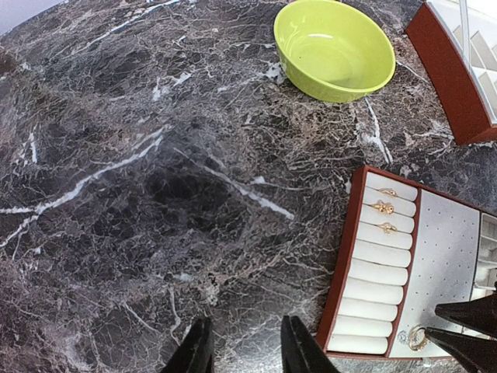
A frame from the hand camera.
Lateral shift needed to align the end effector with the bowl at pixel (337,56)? Right: 94 mm
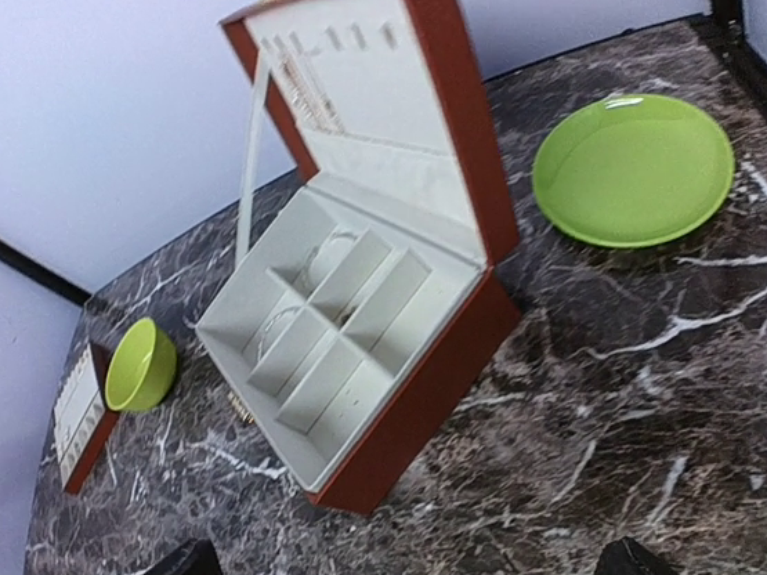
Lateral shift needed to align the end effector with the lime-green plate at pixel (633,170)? Right: 163 mm
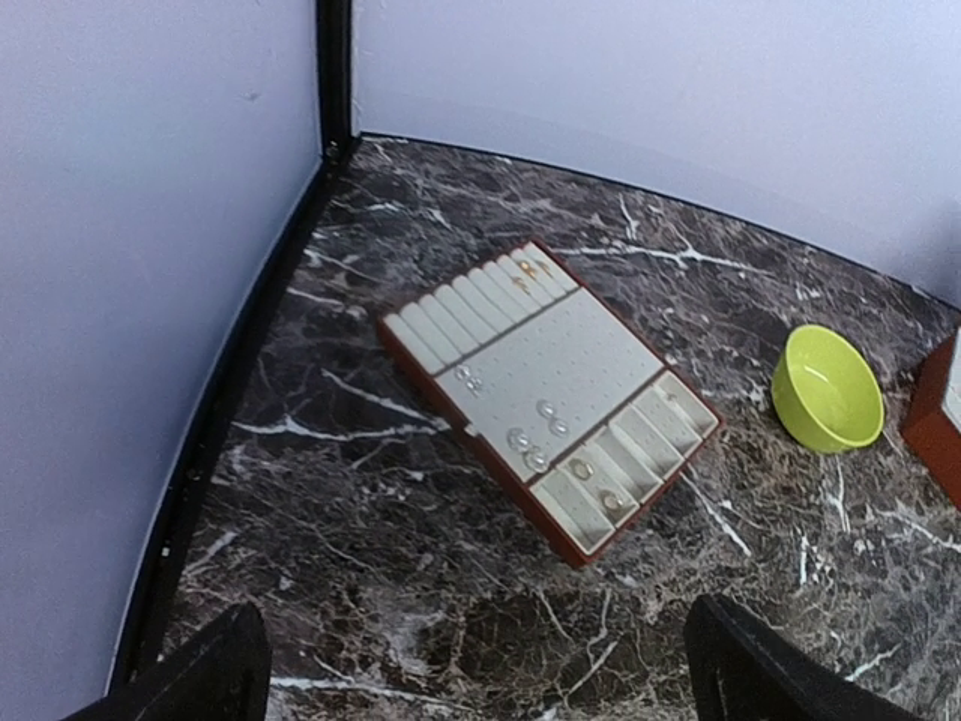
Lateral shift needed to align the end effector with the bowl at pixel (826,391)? Right: 317 mm
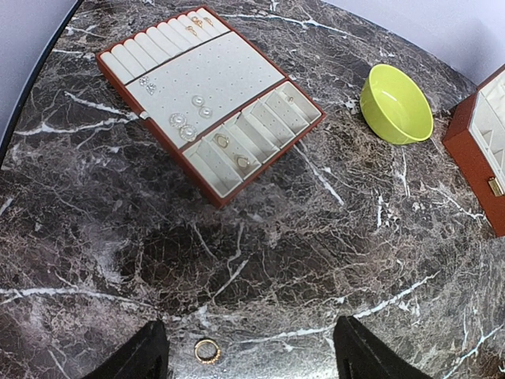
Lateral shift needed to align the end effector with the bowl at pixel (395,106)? Right: 209 mm
